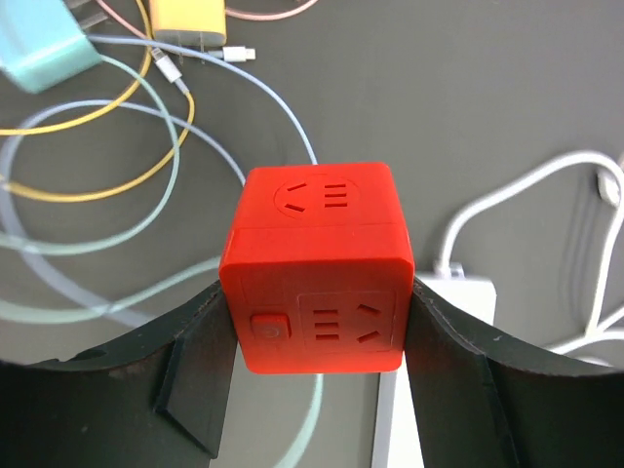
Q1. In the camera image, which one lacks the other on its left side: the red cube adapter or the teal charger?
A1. The teal charger

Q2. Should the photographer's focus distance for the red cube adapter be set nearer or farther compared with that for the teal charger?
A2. Nearer

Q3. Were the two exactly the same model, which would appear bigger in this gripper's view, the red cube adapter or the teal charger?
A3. The red cube adapter

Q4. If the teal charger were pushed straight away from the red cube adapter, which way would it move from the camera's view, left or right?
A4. Left

